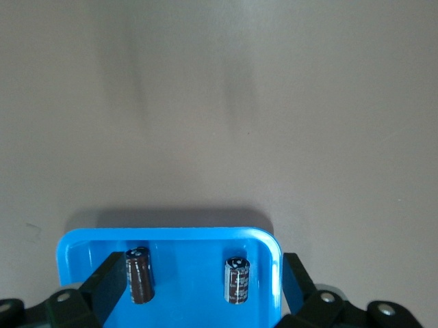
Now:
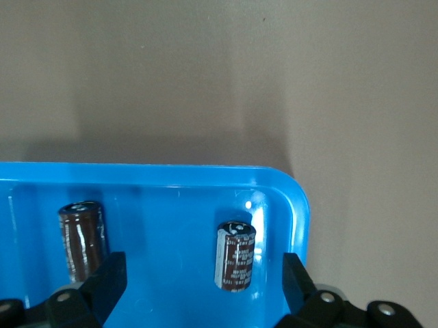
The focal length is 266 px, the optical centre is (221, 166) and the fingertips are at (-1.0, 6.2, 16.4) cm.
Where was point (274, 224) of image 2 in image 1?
[261, 261]
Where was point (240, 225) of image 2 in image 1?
[239, 260]
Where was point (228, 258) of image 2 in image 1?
[232, 282]
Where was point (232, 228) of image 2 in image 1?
[234, 263]
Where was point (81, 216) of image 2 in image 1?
[138, 260]
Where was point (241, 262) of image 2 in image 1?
[240, 285]
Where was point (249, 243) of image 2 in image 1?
[245, 273]
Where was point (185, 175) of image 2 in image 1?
[204, 234]
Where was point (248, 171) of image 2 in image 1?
[242, 230]
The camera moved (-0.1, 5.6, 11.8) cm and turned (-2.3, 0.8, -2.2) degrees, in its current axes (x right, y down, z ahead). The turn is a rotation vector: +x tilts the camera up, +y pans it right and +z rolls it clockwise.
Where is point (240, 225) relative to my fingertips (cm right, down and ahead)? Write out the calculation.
In image 1: (239, 260)
Lens distortion: small
Corrected for the turn = (239, 260) rotated by (2.3, -0.8, 2.2) degrees = (232, 249)
Parallax in y = 249 - 225 = 24 px
Pixels from centre = 249 - 166 = 83 px
Depth = (focal length * move down - pixels from centre * move ahead) / parallax = (266 * 5.6 - 83 * 11.8) / 24 = (1489.6 - 979.4) / 24 = 510.2 / 24 = 21.3 cm
Right of the camera = (x - centre x) * depth / focal length = (240 - 221) * 21.3 / 266 = 1.5 cm
Down from the camera = (y - centre y) * depth / focal length = (225 - 166) * 21.3 / 266 = 4.7 cm
Offset = (right, down, depth) - fingertips = (1.5, 4.7, 21.3) - (-1.0, 6.2, 16.4) = (2.5, -1.5, 4.9) cm
Would closing now pinch that exact spot? no
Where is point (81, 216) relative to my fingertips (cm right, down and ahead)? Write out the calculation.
In image 1: (138, 260)
Lens distortion: small
Corrected for the turn = (138, 260) rotated by (2.3, -0.8, 2.2) degrees = (132, 245)
Parallax in x = 132 - 81 = 51 px
Pixels from centre = 132 - 221 = -89 px
Depth = (focal length * move right - pixels from centre * move ahead) / parallax = (266 * (-0.1) - (-89) * 11.8) / 51 = (-26.6 - (-1050.2)) / 51 = 1023.6 / 51 = 20.1 cm
Right of the camera = (x - centre x) * depth / focal length = (81 - 221) * 20.1 / 266 = -10.6 cm
Down from the camera = (y - centre y) * depth / focal length = (216 - 166) * 20.1 / 266 = 3.8 cm
Offset = (right, down, depth) - fingertips = (-10.6, 3.8, 20.1) - (-1.0, 6.2, 16.4) = (-9.6, -2.4, 3.7) cm
Would closing now pinch that exact spot? no
